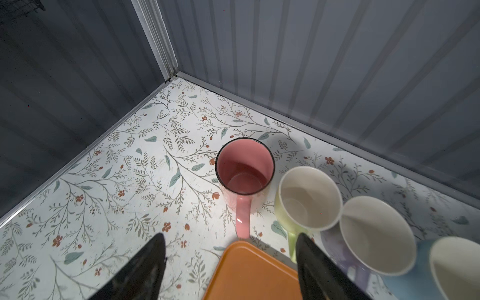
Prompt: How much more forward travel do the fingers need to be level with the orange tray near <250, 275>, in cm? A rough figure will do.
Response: Approx. 9 cm

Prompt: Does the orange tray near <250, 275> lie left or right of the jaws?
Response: Right

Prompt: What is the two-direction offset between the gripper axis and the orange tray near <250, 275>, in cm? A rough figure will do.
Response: Right: 3 cm, down: 20 cm

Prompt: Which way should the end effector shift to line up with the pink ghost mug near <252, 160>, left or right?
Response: Right

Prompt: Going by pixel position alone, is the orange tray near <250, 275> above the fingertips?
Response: No

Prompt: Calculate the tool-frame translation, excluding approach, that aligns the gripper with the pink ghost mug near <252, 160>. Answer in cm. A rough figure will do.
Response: Right: 4 cm, down: 7 cm

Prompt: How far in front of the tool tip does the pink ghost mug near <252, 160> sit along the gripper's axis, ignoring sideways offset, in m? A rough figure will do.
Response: Approx. 0.20 m

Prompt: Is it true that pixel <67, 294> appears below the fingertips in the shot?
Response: Yes

